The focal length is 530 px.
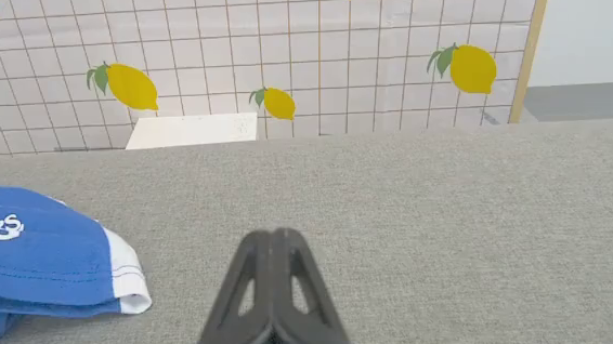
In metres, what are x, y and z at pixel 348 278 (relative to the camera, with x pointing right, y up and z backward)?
(0.023, -0.058, -0.287)

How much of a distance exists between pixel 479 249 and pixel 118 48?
738 mm

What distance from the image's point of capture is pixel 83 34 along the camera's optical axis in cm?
84.9

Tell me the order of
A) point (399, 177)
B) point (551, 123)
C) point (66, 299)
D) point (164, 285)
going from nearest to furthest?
point (66, 299) < point (164, 285) < point (399, 177) < point (551, 123)

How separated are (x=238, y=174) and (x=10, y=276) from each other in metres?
0.181

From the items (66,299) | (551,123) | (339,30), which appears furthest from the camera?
(339,30)

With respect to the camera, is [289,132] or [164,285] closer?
[164,285]

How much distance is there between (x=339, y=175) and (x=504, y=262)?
0.421 ft

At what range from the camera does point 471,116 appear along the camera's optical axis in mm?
985

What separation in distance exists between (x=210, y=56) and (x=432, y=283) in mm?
695

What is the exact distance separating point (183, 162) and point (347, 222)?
5.86 inches

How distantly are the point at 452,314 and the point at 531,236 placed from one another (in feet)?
0.276

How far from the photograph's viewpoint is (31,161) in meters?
0.423

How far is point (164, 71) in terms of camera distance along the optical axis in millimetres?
896

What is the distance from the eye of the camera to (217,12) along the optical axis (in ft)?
2.787

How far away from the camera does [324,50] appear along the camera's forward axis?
89.9 centimetres

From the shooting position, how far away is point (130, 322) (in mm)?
260

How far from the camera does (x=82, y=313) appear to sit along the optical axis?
0.254 meters

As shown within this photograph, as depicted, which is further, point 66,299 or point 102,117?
point 102,117

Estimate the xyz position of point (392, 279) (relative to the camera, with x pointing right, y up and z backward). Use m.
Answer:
(0.046, -0.058, -0.286)

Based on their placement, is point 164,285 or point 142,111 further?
point 142,111

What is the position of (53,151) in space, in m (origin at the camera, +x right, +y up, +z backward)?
(-0.475, 0.040, -0.953)

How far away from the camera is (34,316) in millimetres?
264
